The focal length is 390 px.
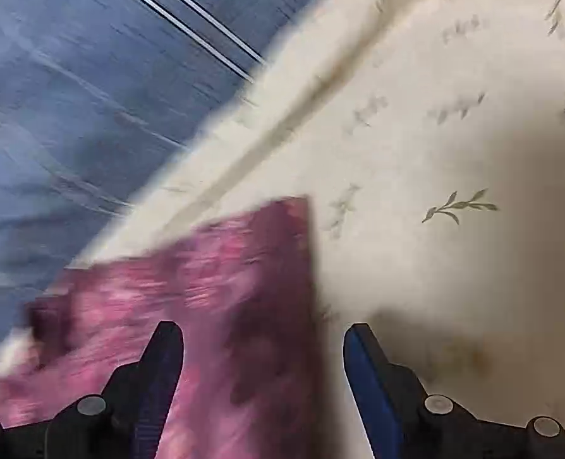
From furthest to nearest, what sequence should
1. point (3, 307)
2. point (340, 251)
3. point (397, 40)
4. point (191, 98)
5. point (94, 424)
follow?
point (3, 307), point (191, 98), point (397, 40), point (340, 251), point (94, 424)

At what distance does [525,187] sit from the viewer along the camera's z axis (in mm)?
116

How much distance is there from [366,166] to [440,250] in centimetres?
5.7

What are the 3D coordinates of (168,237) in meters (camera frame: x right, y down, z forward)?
(-0.077, 0.005, 0.255)

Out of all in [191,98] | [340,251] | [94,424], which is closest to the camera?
[94,424]

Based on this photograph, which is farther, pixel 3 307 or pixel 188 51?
pixel 3 307

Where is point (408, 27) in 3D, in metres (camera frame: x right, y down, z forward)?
(0.072, -0.112, 0.188)

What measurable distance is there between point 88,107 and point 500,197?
244 mm

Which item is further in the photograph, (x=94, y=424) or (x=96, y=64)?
(x=96, y=64)

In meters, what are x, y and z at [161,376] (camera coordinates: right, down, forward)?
(-0.031, 0.039, 0.093)

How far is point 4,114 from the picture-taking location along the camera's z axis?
0.22 metres

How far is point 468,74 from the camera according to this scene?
0.15m

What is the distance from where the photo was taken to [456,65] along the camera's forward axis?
15.6 cm

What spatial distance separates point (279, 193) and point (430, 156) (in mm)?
83

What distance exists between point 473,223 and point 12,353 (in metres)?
0.49

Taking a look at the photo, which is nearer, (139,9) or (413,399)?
(413,399)

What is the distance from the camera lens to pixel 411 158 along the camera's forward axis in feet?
0.51

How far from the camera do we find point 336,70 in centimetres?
20.6

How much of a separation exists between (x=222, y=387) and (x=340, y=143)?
125 millimetres

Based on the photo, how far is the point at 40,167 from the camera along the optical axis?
25.2 centimetres

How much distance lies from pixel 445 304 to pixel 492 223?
3.2cm

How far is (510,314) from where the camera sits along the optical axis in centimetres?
10.5

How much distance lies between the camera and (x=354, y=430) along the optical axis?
121 mm
